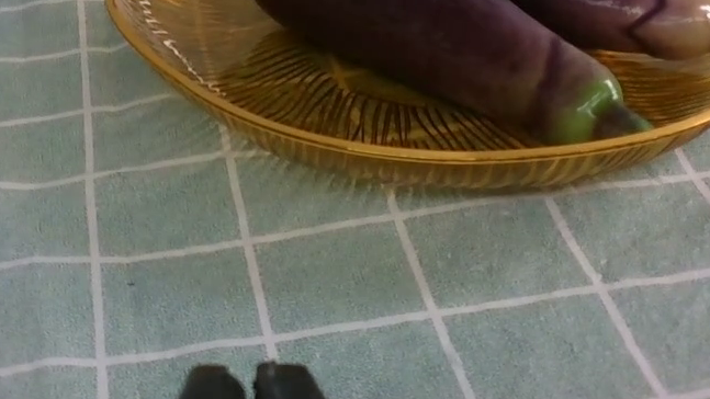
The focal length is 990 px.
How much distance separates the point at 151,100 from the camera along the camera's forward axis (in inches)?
14.11

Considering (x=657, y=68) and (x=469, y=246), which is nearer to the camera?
(x=469, y=246)

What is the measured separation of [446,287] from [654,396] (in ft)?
0.201

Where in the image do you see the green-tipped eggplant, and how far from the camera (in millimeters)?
(419,23), 338 millimeters

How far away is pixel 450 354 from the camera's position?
276 mm

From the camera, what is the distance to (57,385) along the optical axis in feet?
0.860

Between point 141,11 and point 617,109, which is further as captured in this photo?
point 141,11

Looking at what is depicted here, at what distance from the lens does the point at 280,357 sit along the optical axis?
273 millimetres

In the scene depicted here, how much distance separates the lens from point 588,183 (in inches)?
12.95

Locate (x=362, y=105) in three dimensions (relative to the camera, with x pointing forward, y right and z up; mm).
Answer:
(357, 3, 34)

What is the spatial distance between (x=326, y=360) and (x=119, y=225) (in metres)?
0.084

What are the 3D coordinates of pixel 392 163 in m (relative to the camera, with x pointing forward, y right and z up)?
(0.288, 0.011, 0.010)

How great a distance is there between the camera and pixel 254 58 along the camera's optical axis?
377mm

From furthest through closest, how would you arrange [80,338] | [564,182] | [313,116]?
1. [313,116]
2. [564,182]
3. [80,338]

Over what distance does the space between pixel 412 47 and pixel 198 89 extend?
79 millimetres

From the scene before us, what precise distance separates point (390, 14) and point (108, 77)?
0.110 metres

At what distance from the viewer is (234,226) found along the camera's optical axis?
12.20 inches

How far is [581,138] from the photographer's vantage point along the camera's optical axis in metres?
0.315
